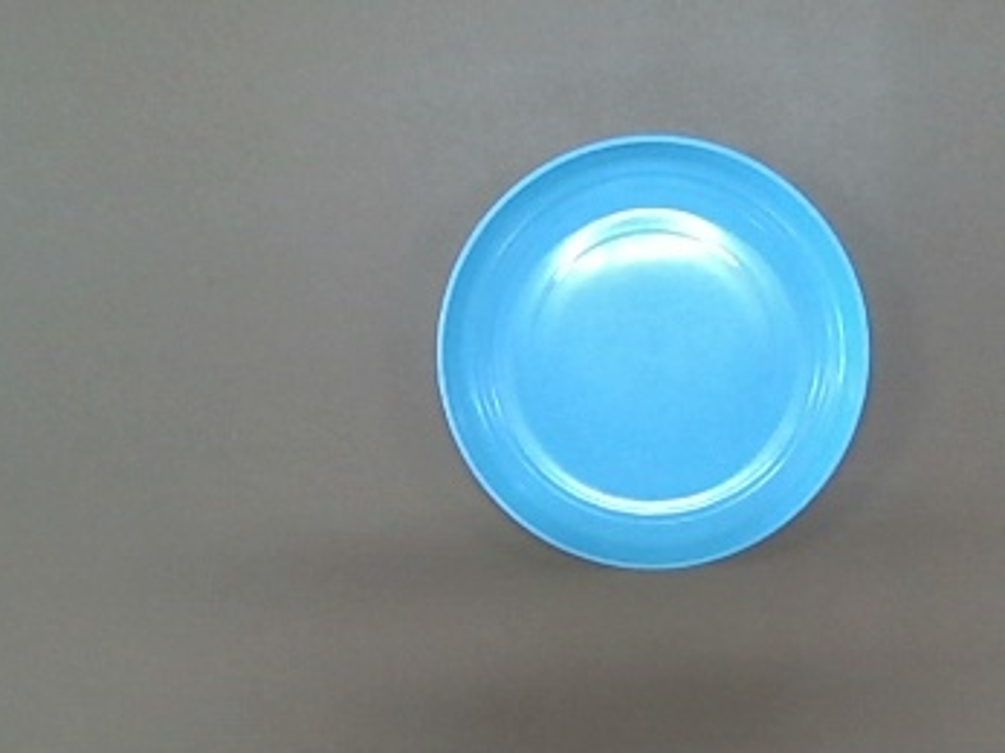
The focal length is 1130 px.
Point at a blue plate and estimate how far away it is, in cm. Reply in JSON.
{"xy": [653, 334], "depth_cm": 52.5}
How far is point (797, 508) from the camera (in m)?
0.525
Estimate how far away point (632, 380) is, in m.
0.529
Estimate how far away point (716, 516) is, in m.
0.536
